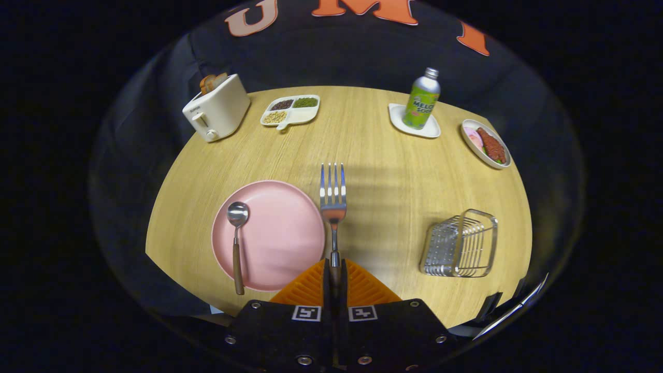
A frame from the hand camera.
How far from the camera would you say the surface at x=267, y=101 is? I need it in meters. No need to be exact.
0.49 meters
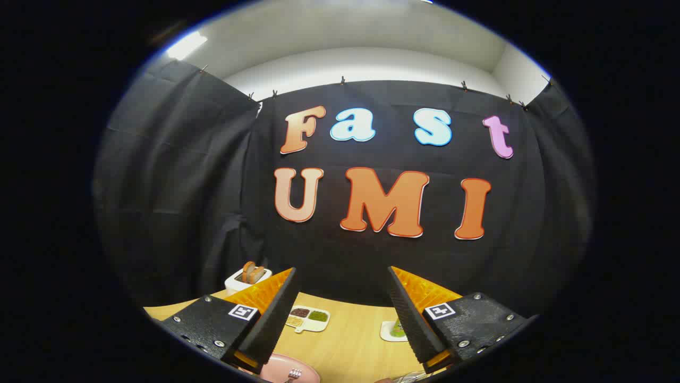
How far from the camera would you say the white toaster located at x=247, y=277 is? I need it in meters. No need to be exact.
0.45 meters
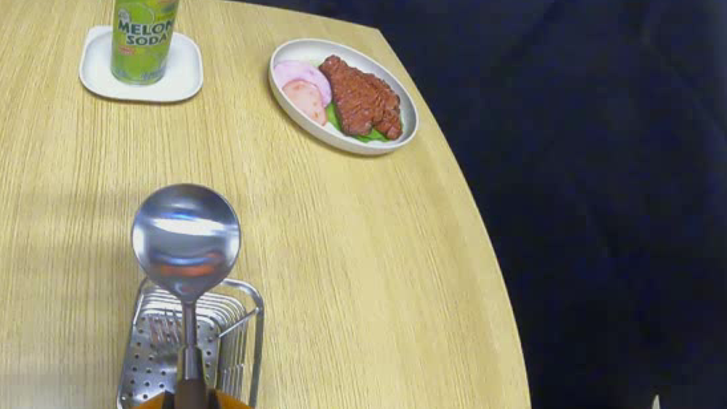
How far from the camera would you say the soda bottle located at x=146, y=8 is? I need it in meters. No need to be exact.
0.32 meters
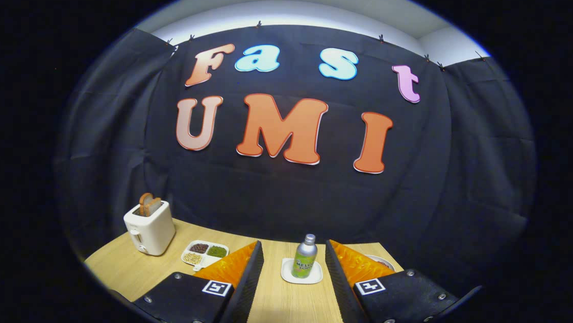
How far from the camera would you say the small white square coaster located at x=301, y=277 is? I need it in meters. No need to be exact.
0.40 meters
